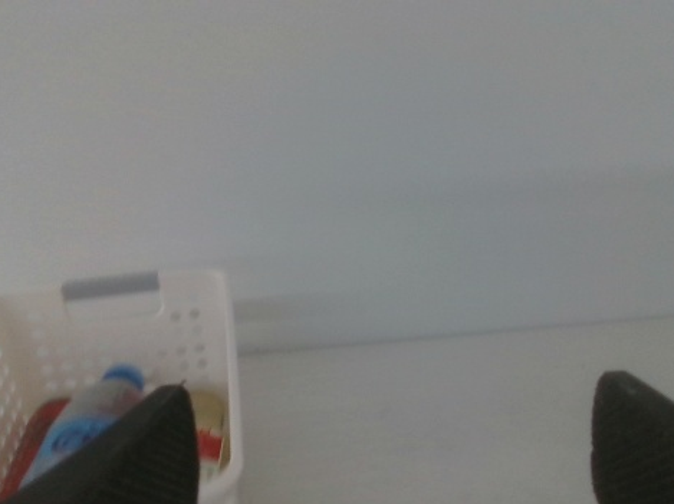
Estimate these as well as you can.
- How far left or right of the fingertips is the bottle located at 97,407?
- Something like 8.0 in to the left.
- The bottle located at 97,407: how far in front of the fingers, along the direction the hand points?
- Approx. 12.0 in.
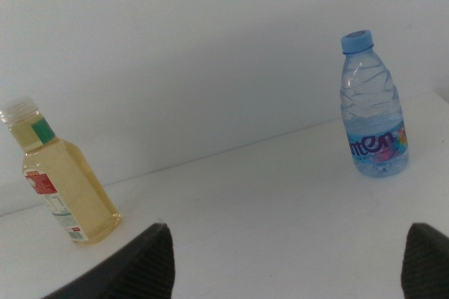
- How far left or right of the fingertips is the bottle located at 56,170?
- Something like 10.7 in to the left.
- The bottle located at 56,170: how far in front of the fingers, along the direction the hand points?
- Approx. 13.2 in.
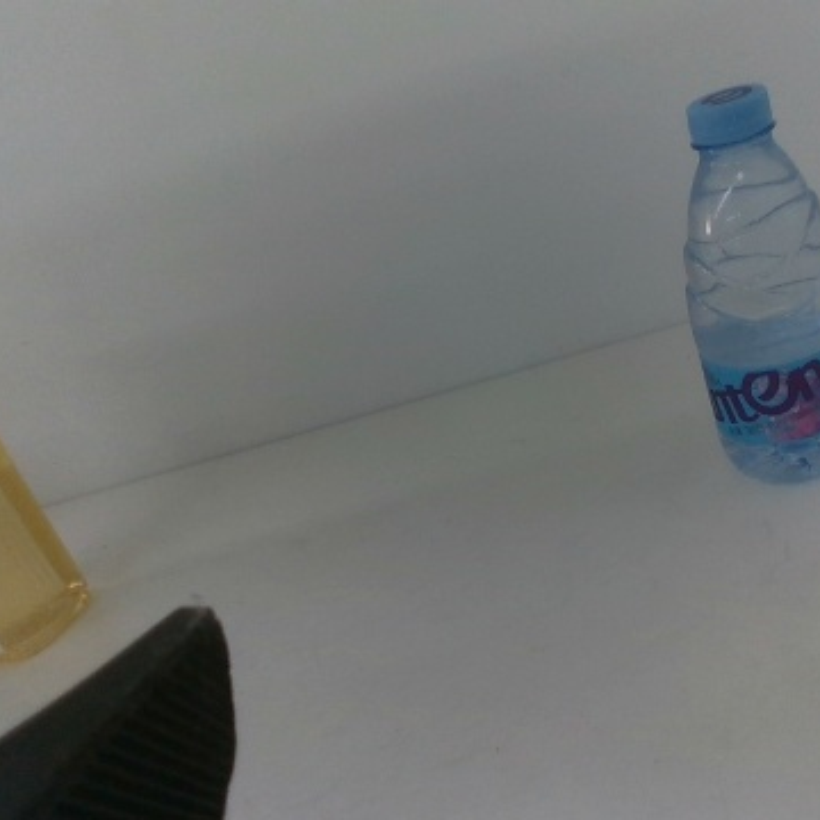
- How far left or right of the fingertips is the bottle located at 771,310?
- Something like 4.0 in to the right.
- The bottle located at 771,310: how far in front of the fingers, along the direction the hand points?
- Approx. 11.4 in.
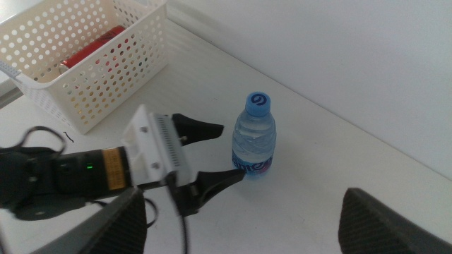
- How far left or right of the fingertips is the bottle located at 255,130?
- Something like 1.2 in to the right.
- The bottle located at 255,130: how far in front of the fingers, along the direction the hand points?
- Approx. 11.3 in.
